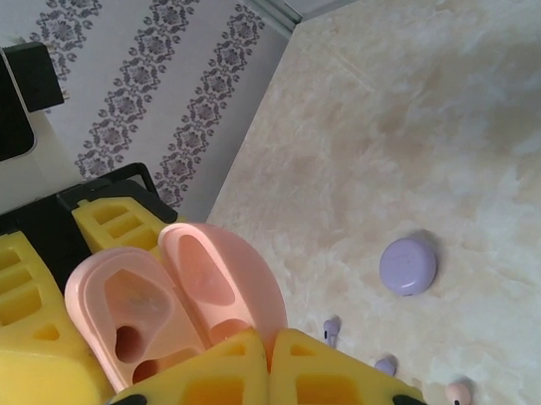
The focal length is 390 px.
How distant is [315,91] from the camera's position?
587 mm

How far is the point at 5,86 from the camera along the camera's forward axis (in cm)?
12.7

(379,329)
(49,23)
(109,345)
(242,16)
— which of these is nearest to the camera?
(109,345)

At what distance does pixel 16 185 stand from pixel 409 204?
1.038ft

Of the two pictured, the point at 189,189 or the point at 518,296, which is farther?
the point at 189,189

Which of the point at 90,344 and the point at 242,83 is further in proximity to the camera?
the point at 242,83

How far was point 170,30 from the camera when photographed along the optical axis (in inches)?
27.66

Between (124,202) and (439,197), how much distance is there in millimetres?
287

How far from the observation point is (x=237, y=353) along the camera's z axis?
0.259ft

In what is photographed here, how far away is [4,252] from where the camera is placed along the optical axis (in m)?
0.115

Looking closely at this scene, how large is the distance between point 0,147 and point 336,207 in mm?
358

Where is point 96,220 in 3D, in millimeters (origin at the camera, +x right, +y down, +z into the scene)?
(-57, 6, 128)

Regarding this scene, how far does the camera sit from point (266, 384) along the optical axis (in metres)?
0.067

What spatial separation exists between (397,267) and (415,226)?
4.8cm

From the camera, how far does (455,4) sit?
0.419m

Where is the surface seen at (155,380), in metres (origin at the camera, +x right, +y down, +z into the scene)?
(-0.020, 0.031, 0.068)

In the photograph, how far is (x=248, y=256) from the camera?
0.288 ft

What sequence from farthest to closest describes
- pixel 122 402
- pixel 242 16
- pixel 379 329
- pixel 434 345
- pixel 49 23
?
1. pixel 242 16
2. pixel 49 23
3. pixel 379 329
4. pixel 434 345
5. pixel 122 402

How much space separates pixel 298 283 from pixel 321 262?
4.0 cm

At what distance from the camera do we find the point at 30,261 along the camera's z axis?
111 millimetres

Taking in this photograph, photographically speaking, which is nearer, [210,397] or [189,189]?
[210,397]

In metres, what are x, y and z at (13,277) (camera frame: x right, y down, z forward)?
(-0.071, 0.021, 0.107)

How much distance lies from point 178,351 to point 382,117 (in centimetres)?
40.5
